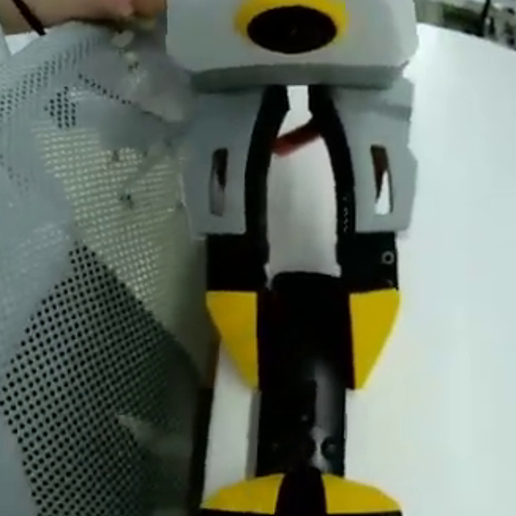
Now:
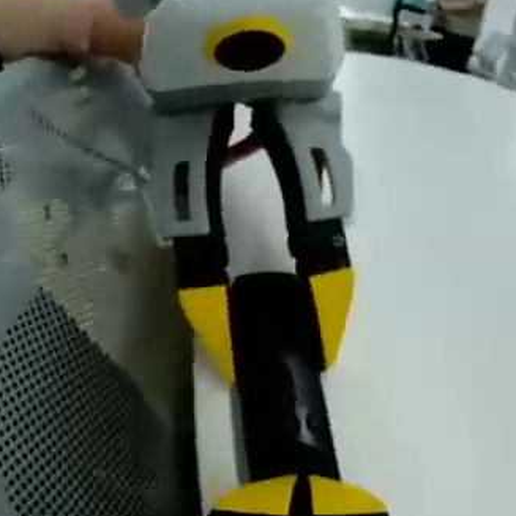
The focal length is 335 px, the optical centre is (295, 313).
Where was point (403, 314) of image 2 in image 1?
[444, 341]
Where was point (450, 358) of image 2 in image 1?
[482, 398]
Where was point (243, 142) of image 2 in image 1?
[300, 128]
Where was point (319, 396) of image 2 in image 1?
[332, 423]
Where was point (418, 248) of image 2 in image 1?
[477, 266]
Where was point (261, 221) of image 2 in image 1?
[313, 215]
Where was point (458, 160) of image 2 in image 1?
out of view
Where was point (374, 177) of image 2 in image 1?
[443, 176]
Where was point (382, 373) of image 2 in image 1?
[407, 402]
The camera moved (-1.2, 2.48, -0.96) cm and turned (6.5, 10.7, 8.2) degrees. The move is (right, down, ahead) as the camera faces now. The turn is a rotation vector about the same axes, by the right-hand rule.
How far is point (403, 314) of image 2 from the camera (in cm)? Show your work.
Same point in image 1: (444, 341)
Lens distortion: too large to triangulate
Estimated depth ≈ 18.8 cm
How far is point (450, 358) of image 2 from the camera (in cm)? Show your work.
Same point in image 1: (482, 398)
Lens distortion: too large to triangulate
Estimated depth ≈ 17.3 cm
